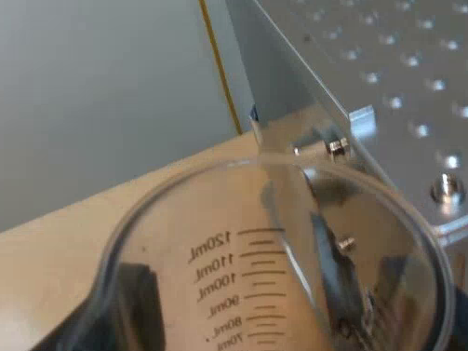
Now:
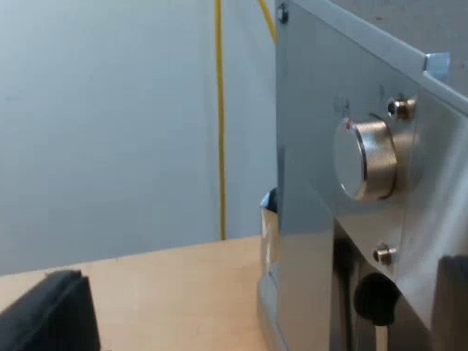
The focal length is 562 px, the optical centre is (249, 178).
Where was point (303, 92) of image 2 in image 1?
[258, 61]
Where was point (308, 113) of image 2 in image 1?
[267, 83]
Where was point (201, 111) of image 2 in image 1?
out of view
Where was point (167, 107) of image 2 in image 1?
out of view
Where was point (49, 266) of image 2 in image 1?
[78, 162]
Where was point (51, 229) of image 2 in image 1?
[68, 130]
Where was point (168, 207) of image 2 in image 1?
[172, 82]
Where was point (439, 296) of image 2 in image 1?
on the gripper
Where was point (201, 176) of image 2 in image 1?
[195, 44]
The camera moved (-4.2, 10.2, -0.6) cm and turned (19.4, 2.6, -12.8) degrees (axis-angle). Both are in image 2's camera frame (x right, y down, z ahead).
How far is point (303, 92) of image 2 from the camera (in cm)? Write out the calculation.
In image 1: (258, 61)
Lens distortion: small
Without the rotation = (258, 61) rotated by (-19.4, -2.6, 12.8) degrees = (237, 254)
Disparity in y = 254 - 92 = 162 px
Pixels from centre = 254 - 178 = 76 px
Depth = (focal length · move down - pixels from centre · move ahead) / disparity = (562 · 10.2 - 76 · (-0.6)) / 162 = (5732.4 - (-45.6)) / 162 = 5778 / 162 = 35.7 cm
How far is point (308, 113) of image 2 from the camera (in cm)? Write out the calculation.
In image 1: (267, 83)
Lens distortion: small
Without the rotation = (267, 83) rotated by (-19.4, -2.6, 12.8) degrees = (241, 277)
Disparity in y = 277 - 113 = 164 px
Pixels from centre = 277 - 178 = 99 px
Depth = (focal length · move down - pixels from centre · move ahead) / disparity = (562 · 10.2 - 99 · (-0.6)) / 164 = (5732.4 - (-59.4)) / 164 = 5791.8 / 164 = 35.3 cm
